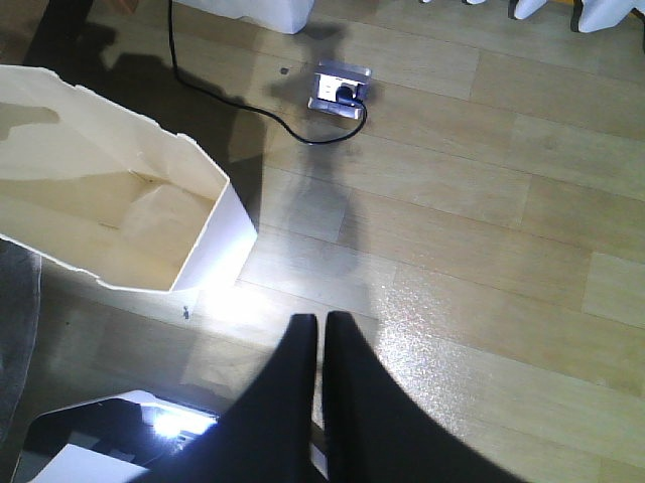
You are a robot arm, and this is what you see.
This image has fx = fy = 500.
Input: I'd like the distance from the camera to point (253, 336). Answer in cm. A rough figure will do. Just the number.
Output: 102
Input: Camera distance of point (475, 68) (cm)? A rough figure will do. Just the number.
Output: 114
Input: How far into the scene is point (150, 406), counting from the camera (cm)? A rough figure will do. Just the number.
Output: 92
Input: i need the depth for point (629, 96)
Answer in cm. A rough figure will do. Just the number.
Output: 111
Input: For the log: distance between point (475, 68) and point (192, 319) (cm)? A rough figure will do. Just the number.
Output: 83
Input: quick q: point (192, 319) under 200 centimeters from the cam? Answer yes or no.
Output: yes
